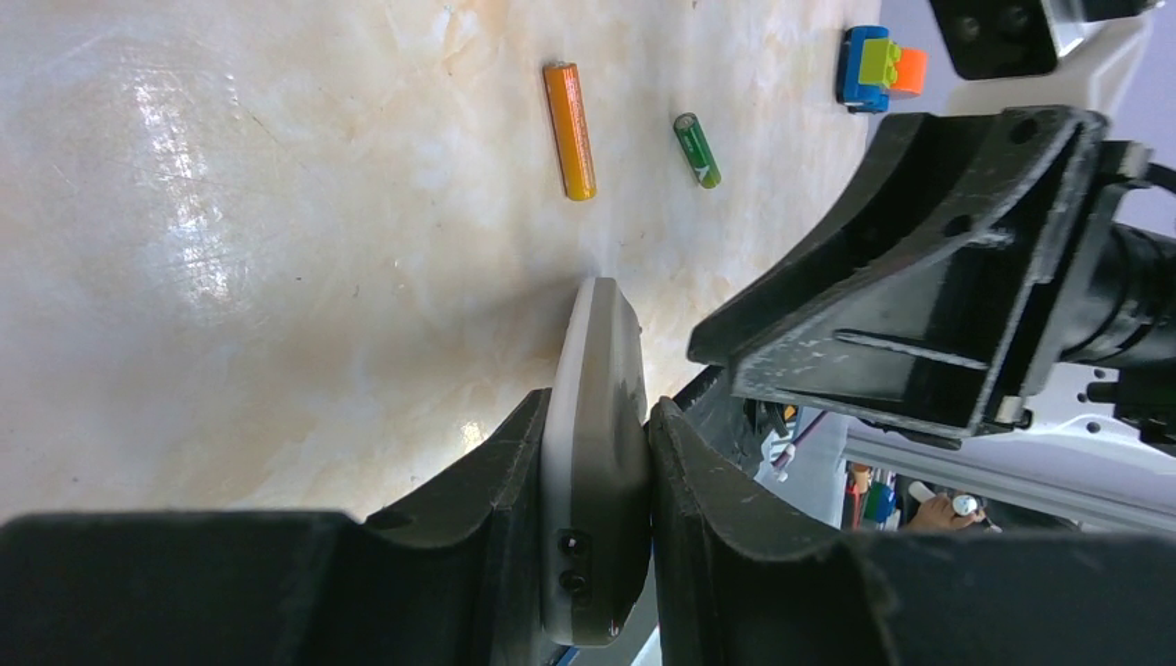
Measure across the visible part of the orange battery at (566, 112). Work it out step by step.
Actual span: about 4.3 cm
Edges: (558, 63), (581, 199)
Span in pixels = sqrt((581 - 558)^2 + (199 - 63)^2) = 138 px
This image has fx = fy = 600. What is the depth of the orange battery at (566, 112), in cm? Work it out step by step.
Distance from the camera = focal length * actual span / span in pixels = 600 * 4.3 / 138 = 18.7 cm
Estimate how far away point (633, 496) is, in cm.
10.8
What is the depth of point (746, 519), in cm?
7.5
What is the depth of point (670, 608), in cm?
9.0
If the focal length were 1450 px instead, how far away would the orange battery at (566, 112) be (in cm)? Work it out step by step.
Distance from the camera = focal length * actual span / span in pixels = 1450 * 4.3 / 138 = 45.2 cm
